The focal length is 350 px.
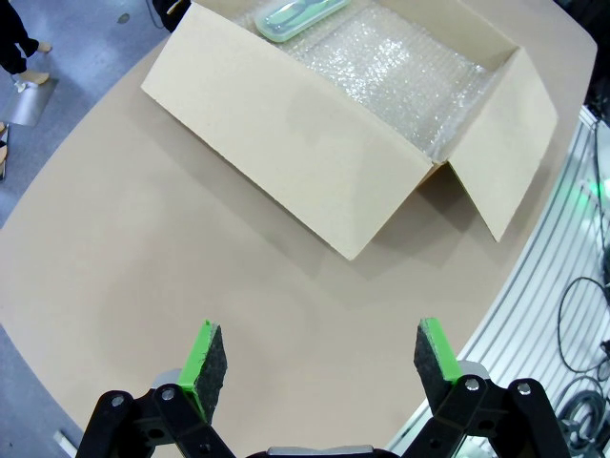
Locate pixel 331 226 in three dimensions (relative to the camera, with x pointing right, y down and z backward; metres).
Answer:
(0.027, -0.008, -0.349)

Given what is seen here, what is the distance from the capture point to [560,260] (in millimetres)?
557

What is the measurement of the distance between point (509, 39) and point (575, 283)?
0.499m

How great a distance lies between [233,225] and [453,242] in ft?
0.878

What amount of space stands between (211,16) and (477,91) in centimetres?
36.5

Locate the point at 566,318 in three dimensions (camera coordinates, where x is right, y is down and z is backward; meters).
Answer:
(0.525, 0.168, -0.537)

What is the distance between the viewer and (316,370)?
1.204ft

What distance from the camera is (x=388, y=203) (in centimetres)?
32.7

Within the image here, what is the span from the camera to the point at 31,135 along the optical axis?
137.5cm

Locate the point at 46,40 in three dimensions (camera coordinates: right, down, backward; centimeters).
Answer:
(-165.0, -123.5, -149.5)

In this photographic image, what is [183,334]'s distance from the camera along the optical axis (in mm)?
366

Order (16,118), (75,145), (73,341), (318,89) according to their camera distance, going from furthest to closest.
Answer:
(16,118) → (75,145) → (73,341) → (318,89)

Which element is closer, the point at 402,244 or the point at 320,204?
the point at 320,204

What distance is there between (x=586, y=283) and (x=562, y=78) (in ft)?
1.389

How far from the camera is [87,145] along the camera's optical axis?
1.321 ft

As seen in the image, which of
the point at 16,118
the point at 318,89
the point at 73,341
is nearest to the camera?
the point at 318,89

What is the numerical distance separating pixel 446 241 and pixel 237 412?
320 millimetres

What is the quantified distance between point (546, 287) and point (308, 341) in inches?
19.32

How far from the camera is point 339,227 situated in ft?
1.136

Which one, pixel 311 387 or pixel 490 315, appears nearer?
pixel 311 387

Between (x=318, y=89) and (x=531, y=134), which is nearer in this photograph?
(x=318, y=89)

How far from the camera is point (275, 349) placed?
1.211 feet

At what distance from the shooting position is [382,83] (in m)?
0.426
